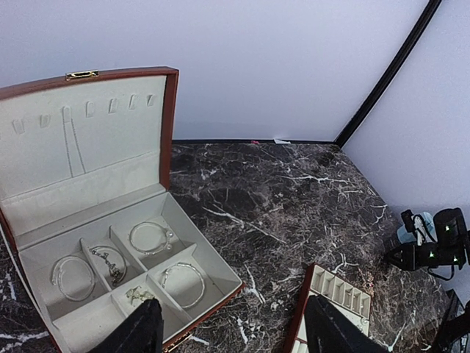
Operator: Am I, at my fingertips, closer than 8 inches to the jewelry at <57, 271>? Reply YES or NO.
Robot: NO
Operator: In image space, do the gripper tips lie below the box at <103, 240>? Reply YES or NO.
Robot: YES
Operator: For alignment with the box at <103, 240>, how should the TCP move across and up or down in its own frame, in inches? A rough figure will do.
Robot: 7 inches to the left, then 5 inches down
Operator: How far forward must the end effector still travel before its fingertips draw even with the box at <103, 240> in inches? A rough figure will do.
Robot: 7 inches
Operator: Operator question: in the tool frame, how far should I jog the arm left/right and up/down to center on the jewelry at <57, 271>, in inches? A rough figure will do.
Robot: 9 inches to the left, then 5 inches down
